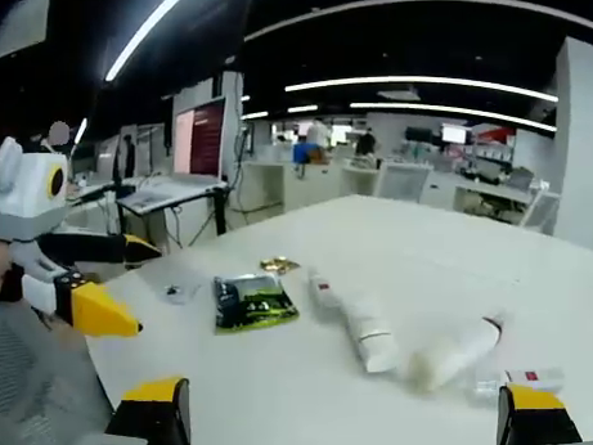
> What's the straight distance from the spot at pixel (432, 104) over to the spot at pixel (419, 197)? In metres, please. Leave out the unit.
4.01
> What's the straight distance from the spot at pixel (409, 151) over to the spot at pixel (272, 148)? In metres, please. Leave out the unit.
2.71
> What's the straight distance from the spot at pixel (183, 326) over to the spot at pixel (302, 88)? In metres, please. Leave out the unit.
5.72
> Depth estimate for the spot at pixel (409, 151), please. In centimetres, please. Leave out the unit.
470
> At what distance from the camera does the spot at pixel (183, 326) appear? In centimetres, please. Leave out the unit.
35
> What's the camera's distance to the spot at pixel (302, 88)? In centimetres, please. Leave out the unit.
523
